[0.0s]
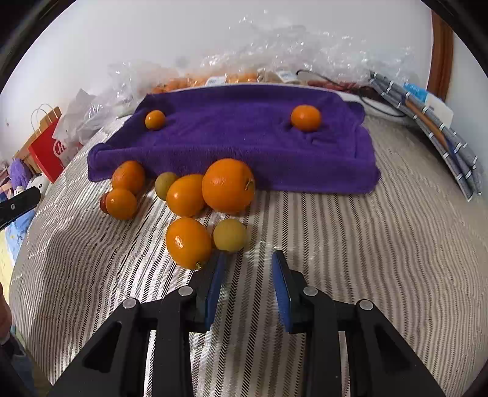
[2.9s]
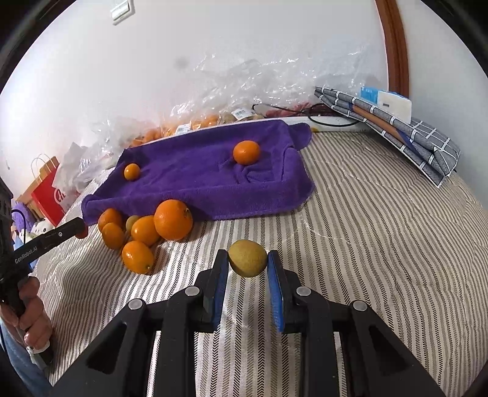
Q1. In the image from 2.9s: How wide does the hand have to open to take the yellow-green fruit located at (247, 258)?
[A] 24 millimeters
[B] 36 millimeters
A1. A

